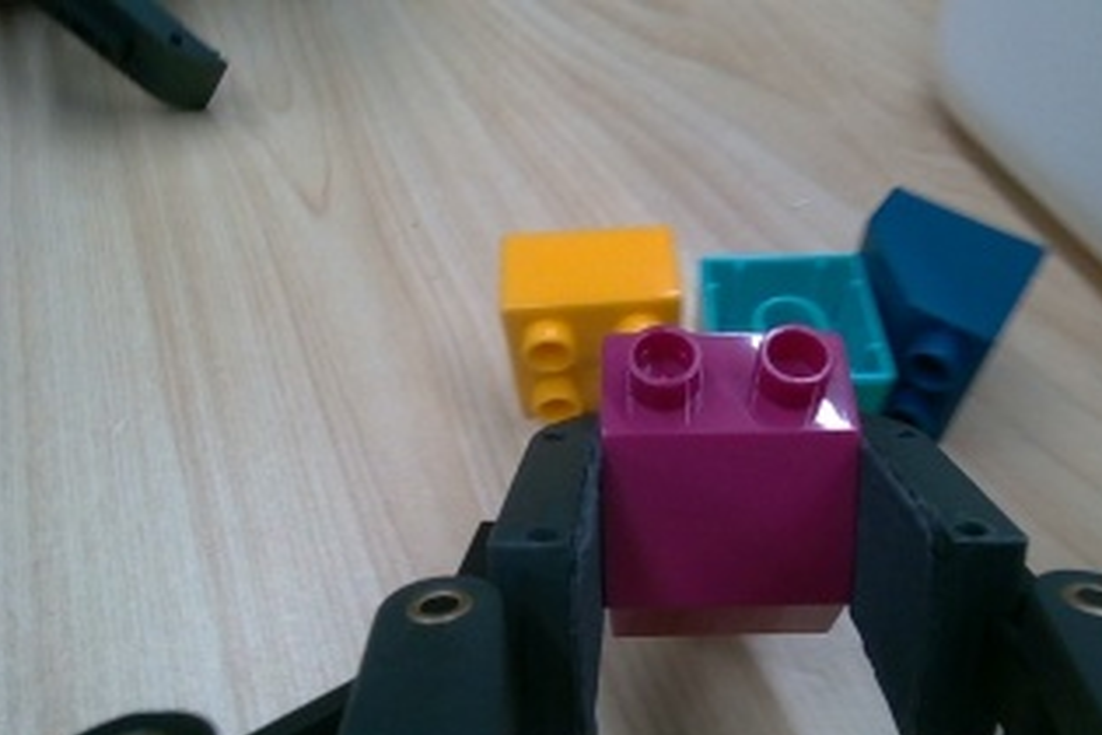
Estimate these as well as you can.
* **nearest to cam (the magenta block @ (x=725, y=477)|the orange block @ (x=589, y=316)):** magenta block
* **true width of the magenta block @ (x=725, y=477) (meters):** 0.029
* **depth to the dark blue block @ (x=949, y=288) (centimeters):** 13.3
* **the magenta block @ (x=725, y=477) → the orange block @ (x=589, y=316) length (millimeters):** 58
